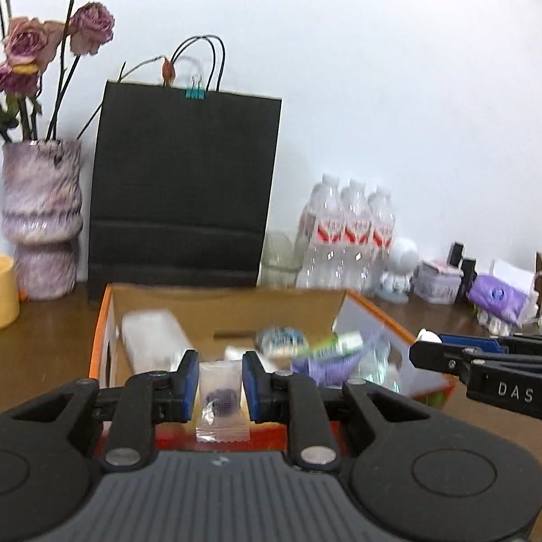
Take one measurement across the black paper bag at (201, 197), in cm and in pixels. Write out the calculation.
True size ≈ 25.3 cm
Opposite edges: (91, 184), (268, 206)
Apparent size = √((268 − 91)² + (206 − 184)²) = 178 px
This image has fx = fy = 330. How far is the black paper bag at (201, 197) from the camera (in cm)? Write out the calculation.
Distance = focal length × true size ÷ apparent size = 330 × 25.3 ÷ 178 = 46.9 cm
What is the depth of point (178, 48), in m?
0.45
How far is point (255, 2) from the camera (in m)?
0.45
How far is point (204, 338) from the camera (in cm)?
43.1
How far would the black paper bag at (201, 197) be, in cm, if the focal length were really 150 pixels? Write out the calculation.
Distance = focal length × true size ÷ apparent size = 150 × 25.3 ÷ 178 = 21.3 cm
